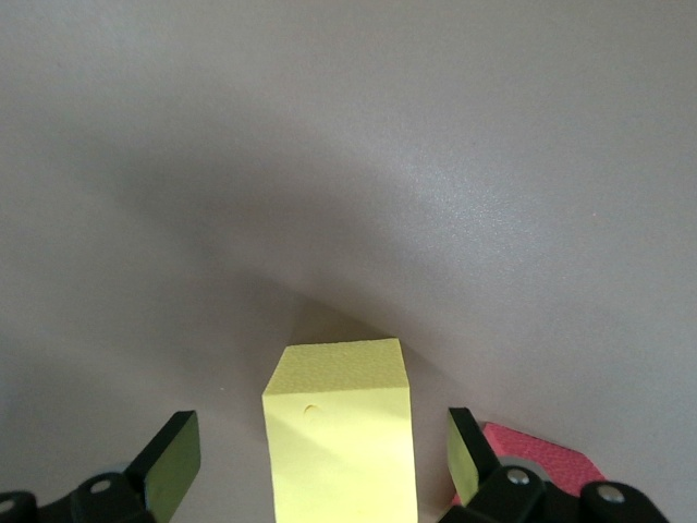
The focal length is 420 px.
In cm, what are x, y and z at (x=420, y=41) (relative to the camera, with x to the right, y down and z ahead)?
(3.3, -10.5, 19.9)

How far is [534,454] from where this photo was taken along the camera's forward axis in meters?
0.21

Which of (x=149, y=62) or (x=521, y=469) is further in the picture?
(x=149, y=62)

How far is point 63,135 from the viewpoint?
208mm

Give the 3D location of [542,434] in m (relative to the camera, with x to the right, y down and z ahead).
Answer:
(0.105, 0.094, 0.229)

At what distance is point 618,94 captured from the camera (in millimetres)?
201

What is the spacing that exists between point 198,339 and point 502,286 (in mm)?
162

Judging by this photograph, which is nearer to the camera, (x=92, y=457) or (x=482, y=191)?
(x=482, y=191)

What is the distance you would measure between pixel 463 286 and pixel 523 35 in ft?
0.40

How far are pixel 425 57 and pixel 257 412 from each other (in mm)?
202

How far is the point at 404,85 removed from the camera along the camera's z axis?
7.95 inches

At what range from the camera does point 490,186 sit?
209mm

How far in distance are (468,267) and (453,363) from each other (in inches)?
2.05

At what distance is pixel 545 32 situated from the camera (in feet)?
0.65

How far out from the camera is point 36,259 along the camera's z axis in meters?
0.22

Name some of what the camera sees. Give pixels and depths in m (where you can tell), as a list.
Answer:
- yellow block (339, 432): 0.165 m
- red block (533, 459)

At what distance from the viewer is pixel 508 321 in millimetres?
219
